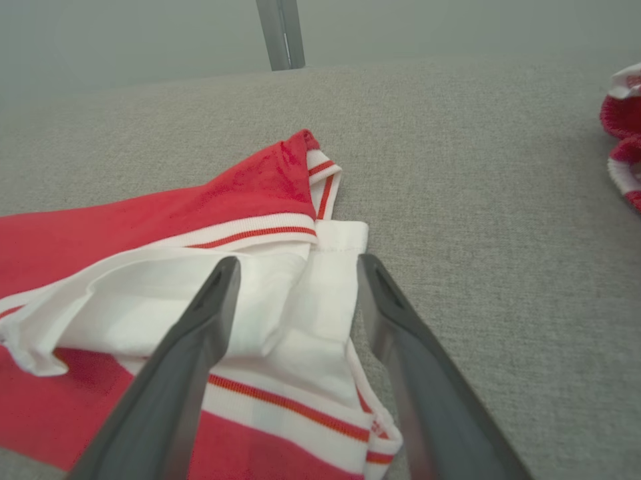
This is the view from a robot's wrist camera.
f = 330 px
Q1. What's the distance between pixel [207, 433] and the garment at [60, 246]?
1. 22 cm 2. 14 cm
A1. 2

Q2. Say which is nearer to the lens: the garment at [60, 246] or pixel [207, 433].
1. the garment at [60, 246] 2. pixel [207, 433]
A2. 2

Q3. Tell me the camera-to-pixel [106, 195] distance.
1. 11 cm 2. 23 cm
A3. 2

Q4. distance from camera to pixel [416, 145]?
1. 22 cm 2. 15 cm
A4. 1

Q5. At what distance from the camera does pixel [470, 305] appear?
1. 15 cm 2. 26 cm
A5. 1

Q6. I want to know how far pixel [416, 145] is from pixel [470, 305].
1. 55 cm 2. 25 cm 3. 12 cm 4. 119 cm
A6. 3

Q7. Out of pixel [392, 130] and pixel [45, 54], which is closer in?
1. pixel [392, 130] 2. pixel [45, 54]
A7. 1

